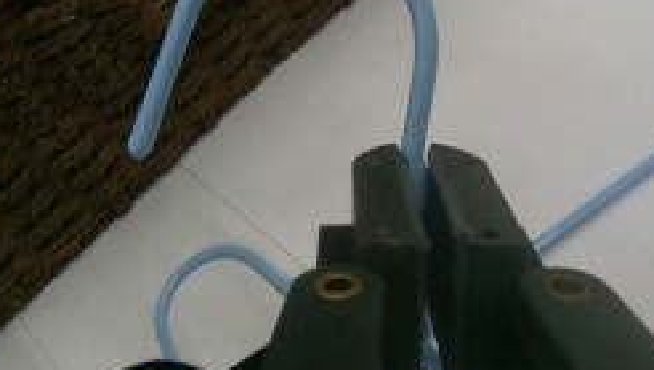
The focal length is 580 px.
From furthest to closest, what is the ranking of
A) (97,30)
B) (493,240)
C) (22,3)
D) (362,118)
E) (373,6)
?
(373,6) → (362,118) → (97,30) → (22,3) → (493,240)

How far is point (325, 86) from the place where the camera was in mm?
274

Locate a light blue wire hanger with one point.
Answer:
(424, 25)

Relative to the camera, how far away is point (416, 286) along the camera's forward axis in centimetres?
7.6

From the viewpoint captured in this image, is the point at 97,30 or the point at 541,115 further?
the point at 541,115

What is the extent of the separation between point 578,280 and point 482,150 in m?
0.169

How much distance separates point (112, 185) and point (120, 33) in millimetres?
68

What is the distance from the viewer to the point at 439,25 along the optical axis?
27.6 cm

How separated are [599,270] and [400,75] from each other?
12.2 cm

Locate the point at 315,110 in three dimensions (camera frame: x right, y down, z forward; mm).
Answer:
(-5, -35, 268)

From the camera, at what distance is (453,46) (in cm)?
26.7

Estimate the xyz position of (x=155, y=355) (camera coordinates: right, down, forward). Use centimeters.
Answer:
(-6.4, 6.4, 22.4)

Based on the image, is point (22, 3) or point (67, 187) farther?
point (67, 187)

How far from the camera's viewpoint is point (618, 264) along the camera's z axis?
0.195 meters

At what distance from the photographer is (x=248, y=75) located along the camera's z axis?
0.901 ft

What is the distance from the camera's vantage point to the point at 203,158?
0.270 meters

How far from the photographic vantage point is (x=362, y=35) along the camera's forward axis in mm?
286

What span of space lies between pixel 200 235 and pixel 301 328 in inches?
7.51
